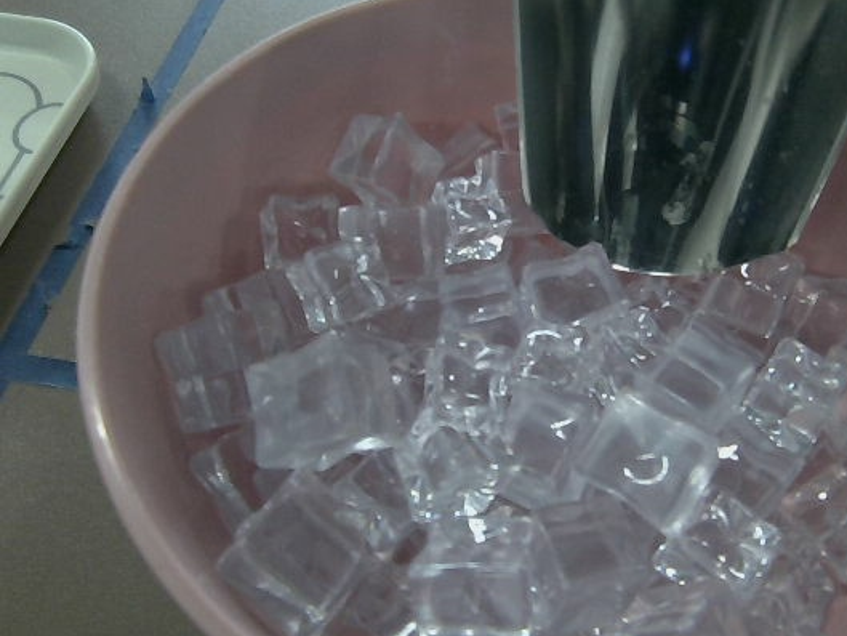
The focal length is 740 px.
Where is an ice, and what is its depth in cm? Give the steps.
Location: (381, 161)
Edges: (348, 130), (426, 199)
Size in pixels = sqrt((426 - 348)^2 + (199 - 130)^2) = 104 px
Physical size ≈ 2.9 cm
Distance from the camera = focal length * physical size / size in pixels = 740 * 2.9 / 104 = 20.6 cm
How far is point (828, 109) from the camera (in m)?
0.146
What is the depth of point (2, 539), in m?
0.205
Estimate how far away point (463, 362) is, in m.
0.181
